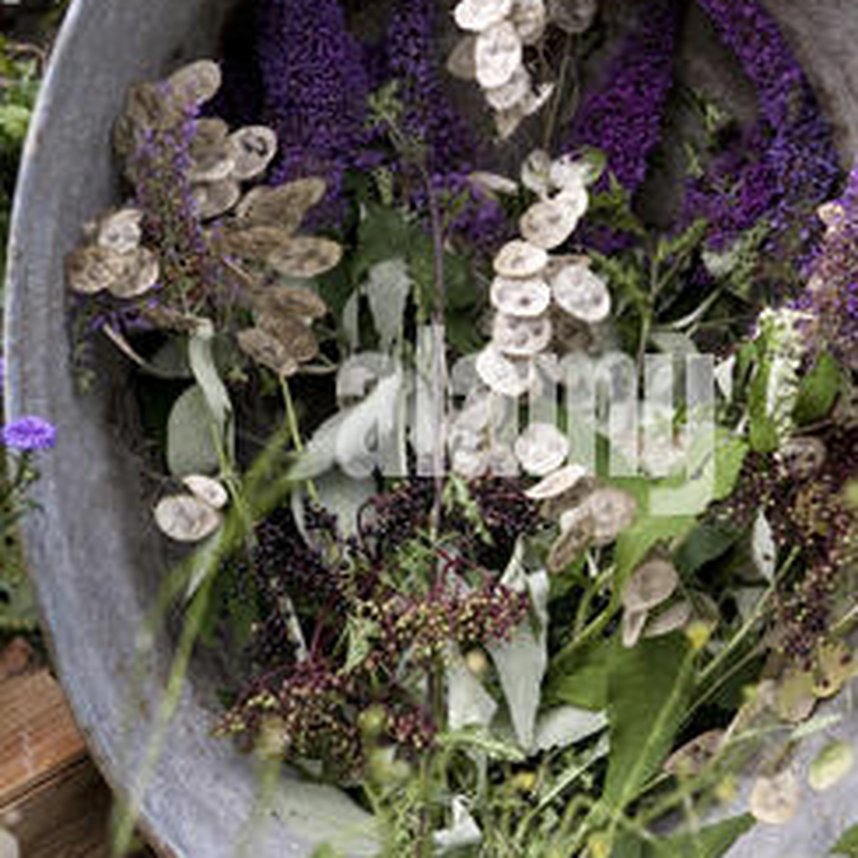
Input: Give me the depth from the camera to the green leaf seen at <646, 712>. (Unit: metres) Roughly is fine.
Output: About 1.4 metres from the camera.
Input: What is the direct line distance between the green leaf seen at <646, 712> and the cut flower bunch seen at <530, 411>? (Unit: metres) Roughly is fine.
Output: Just about 0.2 metres.
